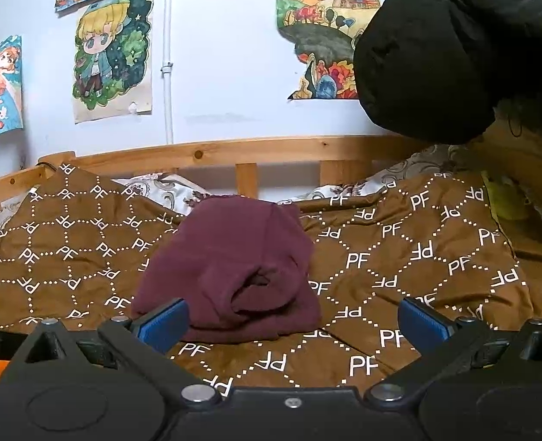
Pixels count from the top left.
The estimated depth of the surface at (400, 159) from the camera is 694 millimetres.
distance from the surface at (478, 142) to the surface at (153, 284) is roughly 719 millimetres
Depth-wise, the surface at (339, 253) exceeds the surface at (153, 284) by 97 millimetres.
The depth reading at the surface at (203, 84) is 737 millimetres.
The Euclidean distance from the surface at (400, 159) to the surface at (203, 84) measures 508 millimetres.
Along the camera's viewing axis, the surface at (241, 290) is 357 millimetres out.
